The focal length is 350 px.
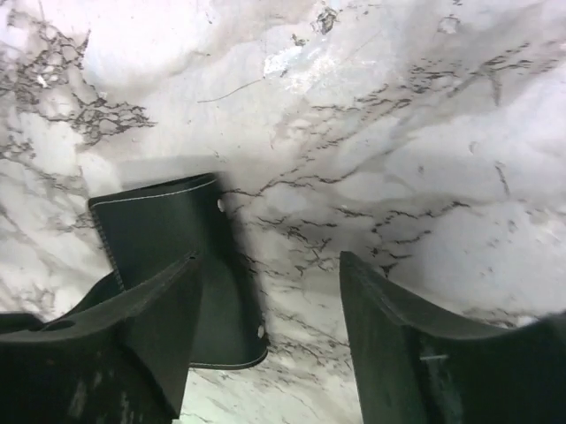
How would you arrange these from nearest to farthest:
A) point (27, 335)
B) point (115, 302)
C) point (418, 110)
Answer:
point (27, 335) → point (115, 302) → point (418, 110)

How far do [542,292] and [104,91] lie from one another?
22.3 centimetres

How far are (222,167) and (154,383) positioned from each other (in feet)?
0.34

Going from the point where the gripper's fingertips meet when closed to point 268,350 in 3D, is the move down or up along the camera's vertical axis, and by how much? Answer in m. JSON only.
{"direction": "down", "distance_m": 0.059}

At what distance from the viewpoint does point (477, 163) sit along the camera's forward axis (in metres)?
0.12

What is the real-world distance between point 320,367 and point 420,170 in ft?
0.39

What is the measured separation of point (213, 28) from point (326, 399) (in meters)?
0.20

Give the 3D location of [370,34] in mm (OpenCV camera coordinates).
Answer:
(29, -62, 119)

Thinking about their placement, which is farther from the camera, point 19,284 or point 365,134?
point 19,284

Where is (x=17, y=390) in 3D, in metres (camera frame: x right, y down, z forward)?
(-0.040, 0.026, 0.051)

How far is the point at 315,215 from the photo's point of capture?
0.506 ft

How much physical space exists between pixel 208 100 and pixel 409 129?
9.0cm

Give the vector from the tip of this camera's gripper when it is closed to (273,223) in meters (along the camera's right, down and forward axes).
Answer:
(0.000, -0.015, 0.017)

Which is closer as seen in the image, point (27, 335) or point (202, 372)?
point (27, 335)

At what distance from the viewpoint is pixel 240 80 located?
14.8 centimetres

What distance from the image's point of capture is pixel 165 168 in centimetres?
18.7

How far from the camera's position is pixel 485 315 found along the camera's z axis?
0.443 feet

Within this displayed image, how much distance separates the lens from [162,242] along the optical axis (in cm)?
17.2

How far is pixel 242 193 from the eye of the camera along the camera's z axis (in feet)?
0.55

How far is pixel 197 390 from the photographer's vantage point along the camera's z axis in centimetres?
25.1

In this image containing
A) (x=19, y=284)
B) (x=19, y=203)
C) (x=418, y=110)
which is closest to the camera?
(x=418, y=110)

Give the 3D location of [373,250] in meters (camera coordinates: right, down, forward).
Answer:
(0.037, 0.015, 0.147)

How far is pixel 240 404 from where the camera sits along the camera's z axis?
231 mm

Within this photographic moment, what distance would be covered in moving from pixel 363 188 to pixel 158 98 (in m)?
0.11

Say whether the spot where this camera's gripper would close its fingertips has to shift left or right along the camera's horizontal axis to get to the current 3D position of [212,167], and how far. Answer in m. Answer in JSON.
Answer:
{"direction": "left", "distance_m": 0.030}

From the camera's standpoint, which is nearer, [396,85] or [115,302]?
[115,302]

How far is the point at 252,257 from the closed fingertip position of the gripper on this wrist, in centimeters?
3.3
